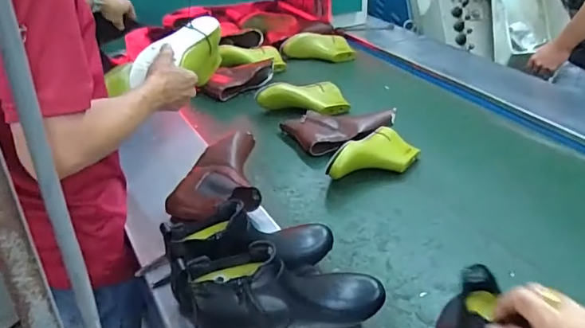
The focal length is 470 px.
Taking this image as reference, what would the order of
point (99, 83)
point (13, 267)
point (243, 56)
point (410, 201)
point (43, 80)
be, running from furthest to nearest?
point (243, 56), point (410, 201), point (99, 83), point (43, 80), point (13, 267)

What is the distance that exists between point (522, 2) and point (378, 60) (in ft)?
2.421

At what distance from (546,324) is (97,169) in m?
0.624

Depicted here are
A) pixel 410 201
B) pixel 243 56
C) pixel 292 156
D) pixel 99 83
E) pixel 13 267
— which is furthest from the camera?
pixel 243 56

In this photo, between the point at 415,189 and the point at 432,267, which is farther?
the point at 415,189

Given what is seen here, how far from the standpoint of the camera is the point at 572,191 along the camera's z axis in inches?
39.35

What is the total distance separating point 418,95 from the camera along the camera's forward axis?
4.456 ft

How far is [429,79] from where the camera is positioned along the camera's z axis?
1456 mm

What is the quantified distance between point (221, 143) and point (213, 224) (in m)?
0.318

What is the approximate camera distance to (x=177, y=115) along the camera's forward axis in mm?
1117

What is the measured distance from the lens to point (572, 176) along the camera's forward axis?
3.354 ft

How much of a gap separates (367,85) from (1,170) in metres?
1.192

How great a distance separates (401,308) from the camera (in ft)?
2.301

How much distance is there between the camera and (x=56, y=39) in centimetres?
52.5

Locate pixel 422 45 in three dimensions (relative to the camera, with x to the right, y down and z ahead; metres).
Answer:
(0.473, -0.429, 1.723)

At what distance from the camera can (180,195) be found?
825 mm

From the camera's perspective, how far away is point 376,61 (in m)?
1.549

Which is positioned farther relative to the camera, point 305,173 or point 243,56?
point 243,56

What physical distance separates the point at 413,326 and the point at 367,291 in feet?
0.350

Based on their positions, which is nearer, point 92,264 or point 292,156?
point 92,264

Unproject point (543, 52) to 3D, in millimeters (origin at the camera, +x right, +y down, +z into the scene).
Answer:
(780, -346, 1478)

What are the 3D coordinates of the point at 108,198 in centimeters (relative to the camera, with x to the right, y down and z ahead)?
(-29.6, 5.6, 76.6)

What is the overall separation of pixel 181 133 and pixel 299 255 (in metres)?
0.550
